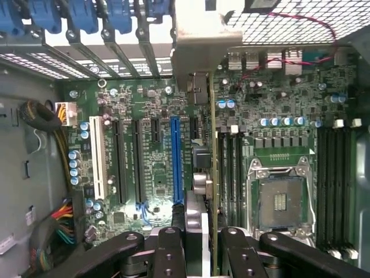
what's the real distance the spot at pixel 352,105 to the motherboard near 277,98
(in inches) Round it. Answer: 3
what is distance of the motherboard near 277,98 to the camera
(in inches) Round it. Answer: 10
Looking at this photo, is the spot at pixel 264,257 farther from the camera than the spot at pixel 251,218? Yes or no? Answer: No.
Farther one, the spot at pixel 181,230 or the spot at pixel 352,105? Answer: spot at pixel 352,105
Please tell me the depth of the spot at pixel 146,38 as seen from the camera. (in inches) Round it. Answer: 5
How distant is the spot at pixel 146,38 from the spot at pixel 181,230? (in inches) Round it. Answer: 4
